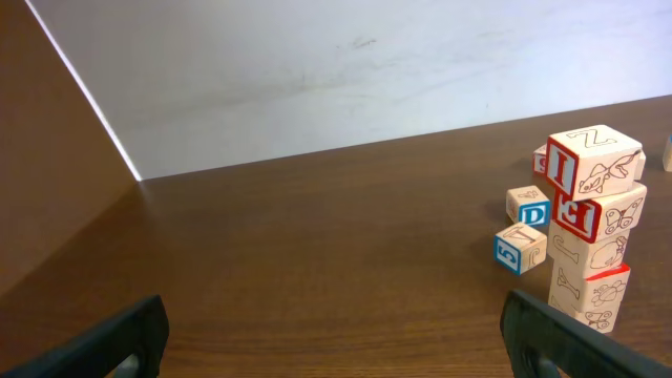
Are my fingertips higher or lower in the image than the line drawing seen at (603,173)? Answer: In the image, the fingertips appear lower than the line drawing seen at (603,173).
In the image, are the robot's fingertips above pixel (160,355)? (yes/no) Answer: Yes.
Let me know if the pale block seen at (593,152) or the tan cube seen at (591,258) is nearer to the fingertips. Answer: The pale block is nearest.
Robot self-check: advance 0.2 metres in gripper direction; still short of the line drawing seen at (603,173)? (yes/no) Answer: no
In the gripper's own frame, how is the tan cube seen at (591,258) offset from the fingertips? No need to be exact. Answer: The fingertips will meet the tan cube seen at (591,258) after a gripper-frame move of 0.15 metres right, 0.05 metres down and 0.09 metres forward.
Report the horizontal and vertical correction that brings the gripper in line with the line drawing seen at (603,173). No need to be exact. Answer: The move is 0.14 metres right and 0.00 metres up.
